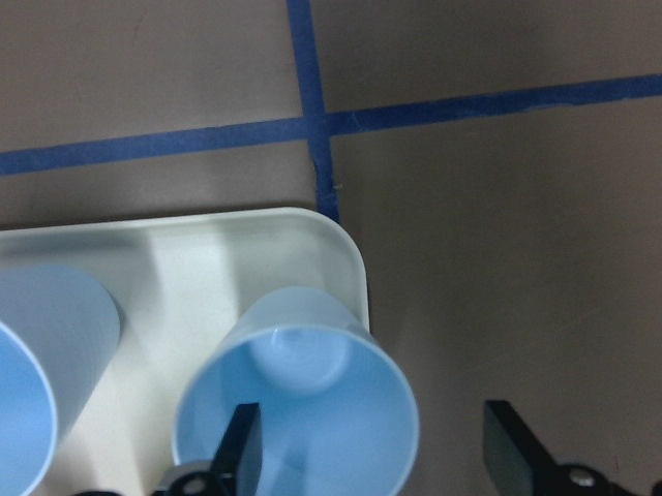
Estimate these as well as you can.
* **the IKEA cup near 310,403 z distance from camera:** 22.1 centimetres
* **measured distance the cream tray near 310,248 to the IKEA cup near 310,403:** 7.2 centimetres
* **lens-to-cream tray near 310,248 distance:** 21.9 centimetres
* **depth of the point at 243,309:** 22.3 centimetres
* **deeper object, the point at 164,136 vs the point at 632,341:** the point at 632,341
* **camera range to the point at 639,30:** 21.4 centimetres
